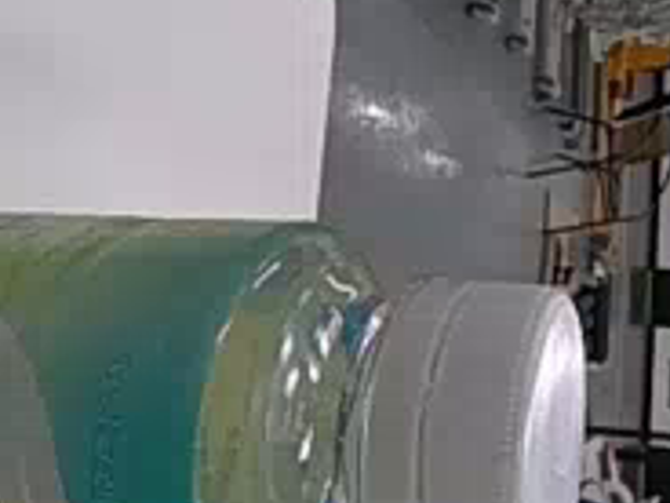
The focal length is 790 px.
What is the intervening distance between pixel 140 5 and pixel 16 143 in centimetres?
7.7

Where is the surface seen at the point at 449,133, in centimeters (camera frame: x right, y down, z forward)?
(45.0, -46.1, 303.7)

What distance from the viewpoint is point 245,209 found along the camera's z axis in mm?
370

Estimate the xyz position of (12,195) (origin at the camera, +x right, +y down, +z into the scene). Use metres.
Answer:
(-0.095, -0.017, 0.258)

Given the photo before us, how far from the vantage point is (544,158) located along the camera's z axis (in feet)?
14.128

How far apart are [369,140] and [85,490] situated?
2.393 meters

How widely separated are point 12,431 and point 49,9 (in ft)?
0.605

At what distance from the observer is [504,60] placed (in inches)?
141.77

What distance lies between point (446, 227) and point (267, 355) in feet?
9.781

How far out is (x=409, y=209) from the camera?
2.762 m

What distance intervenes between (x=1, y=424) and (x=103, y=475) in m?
0.017

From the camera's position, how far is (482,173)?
11.138 feet

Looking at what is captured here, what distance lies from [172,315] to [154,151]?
0.207 m

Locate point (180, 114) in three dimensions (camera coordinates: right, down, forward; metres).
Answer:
(-0.059, -0.054, 0.326)

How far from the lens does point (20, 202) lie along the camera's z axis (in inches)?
10.29

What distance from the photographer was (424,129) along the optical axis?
2827 mm

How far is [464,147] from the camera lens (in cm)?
320.3

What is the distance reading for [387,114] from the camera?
2.566 metres
